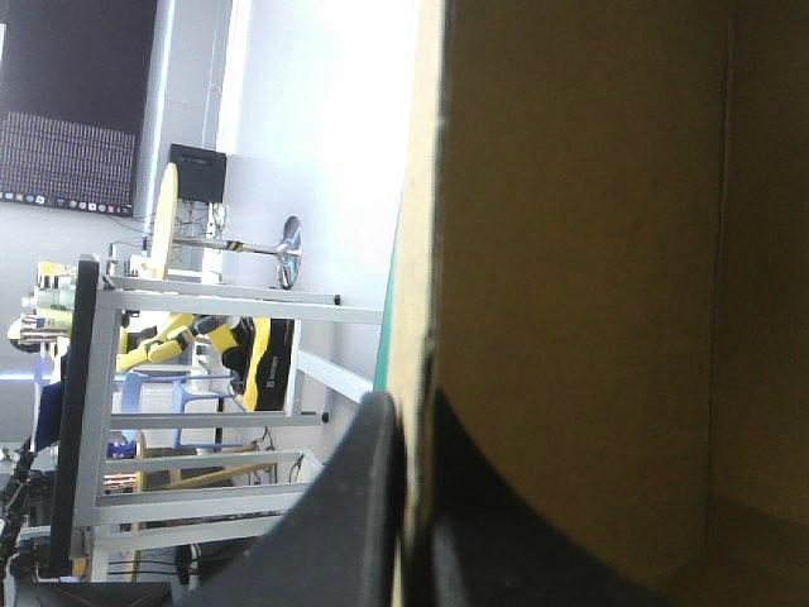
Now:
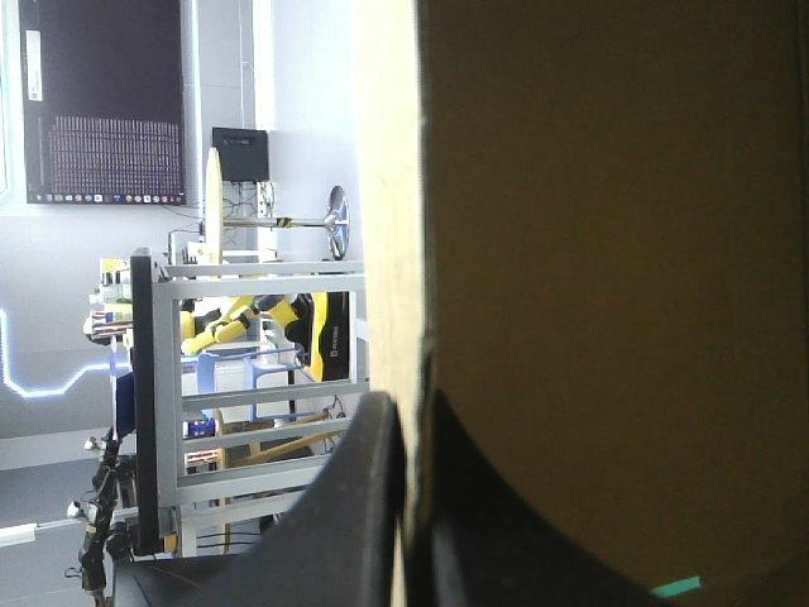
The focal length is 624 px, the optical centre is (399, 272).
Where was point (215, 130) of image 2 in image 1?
[173, 147]
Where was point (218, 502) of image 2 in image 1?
[130, 527]
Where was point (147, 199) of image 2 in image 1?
[92, 207]
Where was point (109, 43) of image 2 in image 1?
[75, 47]
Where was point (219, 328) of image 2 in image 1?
[153, 346]
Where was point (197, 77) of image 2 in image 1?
[162, 92]
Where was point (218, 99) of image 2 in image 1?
[180, 116]
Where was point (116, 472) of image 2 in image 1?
[28, 486]
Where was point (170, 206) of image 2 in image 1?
[115, 217]
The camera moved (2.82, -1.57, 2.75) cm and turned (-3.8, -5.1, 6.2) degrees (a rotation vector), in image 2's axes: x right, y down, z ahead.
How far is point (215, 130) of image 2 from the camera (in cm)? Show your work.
Same point in image 1: (173, 147)
Lens distortion: small
Without the rotation = (173, 147) rotated by (3.8, 5.1, -6.2) degrees = (217, 130)
Shift in x = 217 − 215 = 2 px, too small to triangulate
Depth by eye ≈ 661.6 cm
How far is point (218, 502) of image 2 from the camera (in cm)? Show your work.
Same point in image 1: (130, 527)
Lens distortion: small
Without the rotation = (130, 527) rotated by (3.8, 5.1, -6.2) degrees = (224, 496)
Shift in x = 224 − 218 = 6 px, too small to triangulate
Depth by eye ≈ 199.8 cm
